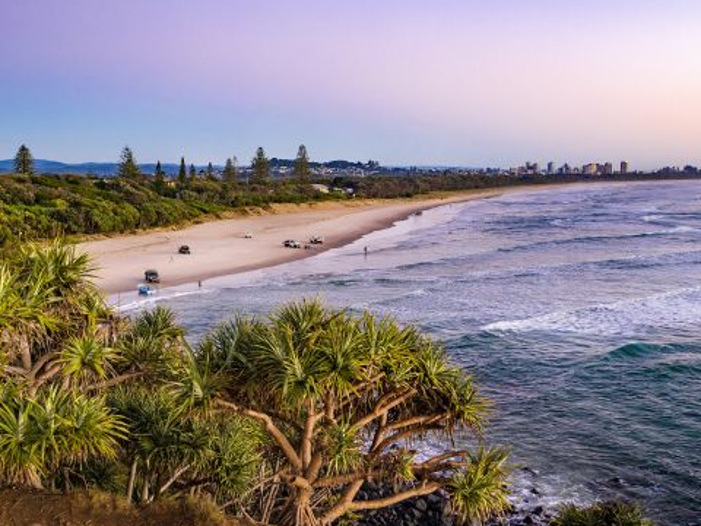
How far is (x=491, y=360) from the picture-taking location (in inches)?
1049

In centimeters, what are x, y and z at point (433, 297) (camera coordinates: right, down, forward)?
(506, 208, 3860)

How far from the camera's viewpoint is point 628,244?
64279 millimetres

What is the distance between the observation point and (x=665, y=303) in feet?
121

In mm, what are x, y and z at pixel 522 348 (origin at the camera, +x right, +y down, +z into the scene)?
(7705, 3813, 28364)

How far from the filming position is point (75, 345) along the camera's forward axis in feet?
30.9

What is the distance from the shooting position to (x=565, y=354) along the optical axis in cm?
2766

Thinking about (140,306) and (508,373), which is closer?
(508,373)

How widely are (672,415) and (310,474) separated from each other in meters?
15.8

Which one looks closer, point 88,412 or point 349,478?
point 88,412

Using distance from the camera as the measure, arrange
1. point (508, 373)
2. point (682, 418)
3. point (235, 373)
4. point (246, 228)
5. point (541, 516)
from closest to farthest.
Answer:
point (235, 373) < point (541, 516) < point (682, 418) < point (508, 373) < point (246, 228)

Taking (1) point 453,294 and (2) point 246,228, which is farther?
(2) point 246,228

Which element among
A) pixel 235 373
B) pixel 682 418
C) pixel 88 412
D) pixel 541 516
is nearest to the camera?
pixel 88 412

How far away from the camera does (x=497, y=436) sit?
19.6 metres

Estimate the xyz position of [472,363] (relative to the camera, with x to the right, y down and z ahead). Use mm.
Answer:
(5054, 4120, 26228)

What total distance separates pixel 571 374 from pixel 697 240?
49796 millimetres

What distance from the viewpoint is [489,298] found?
3843 centimetres

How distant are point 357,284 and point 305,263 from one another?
1095cm

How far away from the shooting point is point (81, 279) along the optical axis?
35.1 ft

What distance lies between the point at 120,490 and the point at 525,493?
33.1 ft

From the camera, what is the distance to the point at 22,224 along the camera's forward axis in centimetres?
5471

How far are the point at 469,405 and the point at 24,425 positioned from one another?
21.5 ft

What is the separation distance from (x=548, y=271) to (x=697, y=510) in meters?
34.0
